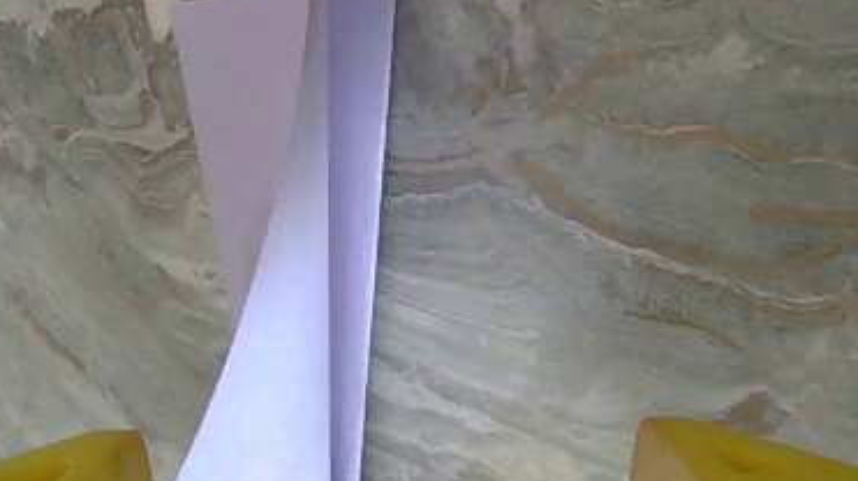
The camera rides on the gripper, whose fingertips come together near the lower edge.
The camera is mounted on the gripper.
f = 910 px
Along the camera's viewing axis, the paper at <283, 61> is 17.8 centimeters out.
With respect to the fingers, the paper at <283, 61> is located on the left.
